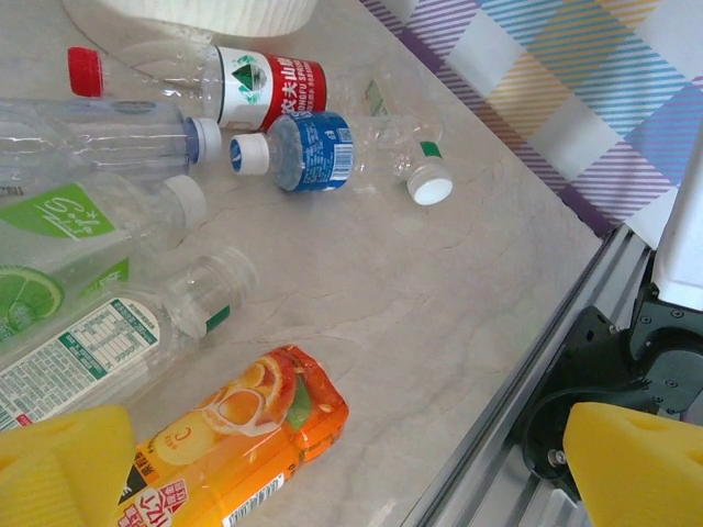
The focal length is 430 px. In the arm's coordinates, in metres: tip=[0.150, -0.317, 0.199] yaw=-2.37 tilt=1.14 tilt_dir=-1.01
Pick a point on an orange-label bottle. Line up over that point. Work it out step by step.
Orange-label bottle: pixel (236, 439)
Spot straight below the gripper: (226, 506)
Gap right in the image ≈ 0.000 m
Gap up in the image ≈ 0.027 m
Image right, in the arm's axes = (cos(yaw), sin(yaw)) = (cos(-2.37), sin(-2.37)) = (-0.717, -0.697)
Image up, in the arm's axes = (-sin(yaw), cos(yaw)) = (0.697, -0.717)
Move = gap right × image right + gap up × image up = 0.000 × (-0.717, -0.697) + 0.027 × (0.697, -0.717) = (0.019, -0.019) m
New position = tip + move = (0.150, -0.317) + (0.019, -0.019) = (0.169, -0.336) m
Distance to move = √(0.019² + (-0.019)²) = 0.027 m
Lined up before the move (within 0.02 m)? 0.027 ≥ 0.02, so no
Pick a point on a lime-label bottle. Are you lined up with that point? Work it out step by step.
Lime-label bottle: pixel (55, 220)
Spot straight below the gripper: (226, 506)
Gap right in the image ≈ -0.108 m
Gap up in the image ≈ 0.122 m
Image right, in the arm's axes = (cos(yaw), sin(yaw)) = (cos(-2.37), sin(-2.37)) = (-0.717, -0.697)
Image up, in the arm's axes = (-sin(yaw), cos(yaw)) = (0.697, -0.717)
Move = gap right × image right + gap up × image up = -0.108 × (-0.717, -0.697) + 0.122 × (0.697, -0.717) = (0.162, -0.012) m
New position = tip + move = (0.150, -0.317) + (0.162, -0.012) = (0.312, -0.329) m
Distance to move = √(0.162² + (-0.012)²) = 0.162 m
Lined up (within 0.02 m)? 0.162 ≥ 0.02, so no
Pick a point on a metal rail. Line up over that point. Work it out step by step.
Metal rail: pixel (483, 450)
Spot straight below the gripper: (226, 506)
Gap right in the image ≈ 0.192 m
Gap up in the image ≈ 0.052 m
Image right, in the arm's axes = (cos(yaw), sin(yaw)) = (cos(-2.37), sin(-2.37)) = (-0.717, -0.697)
Image up, in the arm's axes = (-sin(yaw), cos(yaw)) = (0.697, -0.717)
Move = gap right × image right + gap up × image up = 0.192 × (-0.717, -0.697) + 0.052 × (0.697, -0.717) = (-0.101, -0.171) m
New position = tip + move = (0.150, -0.317) + (-0.101, -0.171) = (0.049, -0.488) m
Distance to move = √((-0.101)² + (-0.171)²) = 0.199 m
Lined up before the move (within 0.02 m)? 0.199 ≥ 0.02, so no
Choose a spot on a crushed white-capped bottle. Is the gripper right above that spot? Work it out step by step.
Crushed white-capped bottle: pixel (431, 189)
Spot straight below the gripper: (226, 506)
Gap right in the image ≈ 0.149 m
Gap up in the image ≈ 0.268 m
Image right, in the arm's axes = (cos(yaw), sin(yaw)) = (cos(-2.37), sin(-2.37)) = (-0.717, -0.697)
Image up, in the arm's axes = (-sin(yaw), cos(yaw)) = (0.697, -0.717)
Move = gap right × image right + gap up × image up = 0.149 × (-0.717, -0.697) + 0.268 × (0.697, -0.717) = (0.080, -0.296) m
New position = tip + move = (0.150, -0.317) + (0.080, -0.296) = (0.230, -0.613) m
Distance to move = √(0.080² + (-0.296)²) = 0.307 m
Lined up (within 0.02 m)? 0.307 ≥ 0.02, so no
